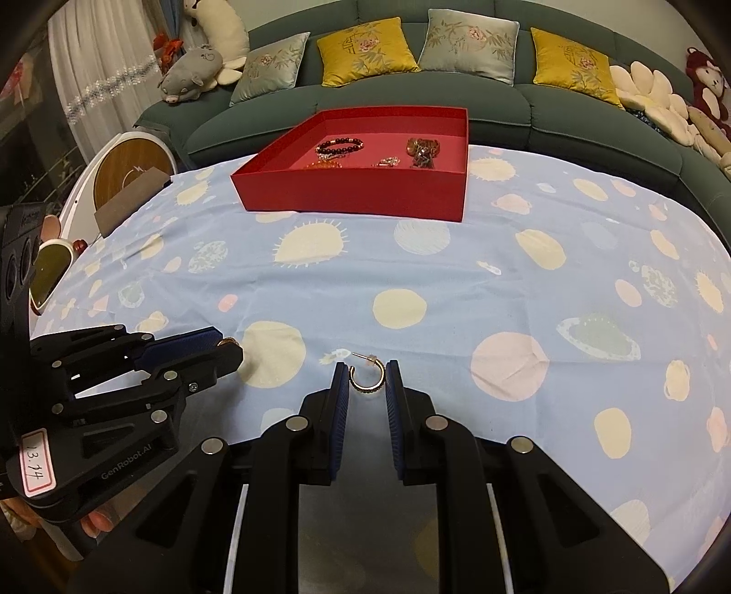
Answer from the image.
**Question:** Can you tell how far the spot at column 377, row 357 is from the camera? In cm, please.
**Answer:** 16.2 cm

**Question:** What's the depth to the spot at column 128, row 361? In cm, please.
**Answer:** 11.4 cm

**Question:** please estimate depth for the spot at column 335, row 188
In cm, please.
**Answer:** 24.0 cm

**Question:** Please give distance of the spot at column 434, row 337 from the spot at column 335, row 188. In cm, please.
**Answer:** 16.0 cm

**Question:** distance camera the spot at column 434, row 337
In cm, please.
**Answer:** 16.5 cm

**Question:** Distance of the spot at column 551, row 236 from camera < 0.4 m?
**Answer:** yes

